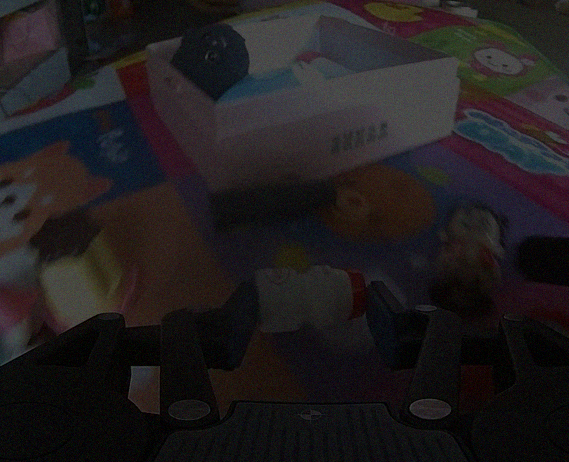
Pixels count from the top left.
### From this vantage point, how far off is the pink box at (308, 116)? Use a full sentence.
The distance between the lens and the pink box at (308, 116) is 9.3 inches.

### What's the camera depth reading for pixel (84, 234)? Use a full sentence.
Looking through the camera, pixel (84, 234) is about 6.8 inches away.

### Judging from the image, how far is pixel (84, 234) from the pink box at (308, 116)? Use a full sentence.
The actual distance between pixel (84, 234) and the pink box at (308, 116) is close to 5.6 inches.

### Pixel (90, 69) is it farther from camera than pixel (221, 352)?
yes

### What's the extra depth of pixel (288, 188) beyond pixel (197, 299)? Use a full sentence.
Relative to the camera, pixel (288, 188) is deeper than pixel (197, 299) by 1.6 inches.

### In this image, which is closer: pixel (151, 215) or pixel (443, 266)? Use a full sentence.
Comparing pixel (151, 215) and pixel (443, 266), the smaller distance from the camera belongs to pixel (443, 266).

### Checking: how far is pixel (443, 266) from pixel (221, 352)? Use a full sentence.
Taking depth into account, pixel (443, 266) and pixel (221, 352) are 5.0 inches apart.

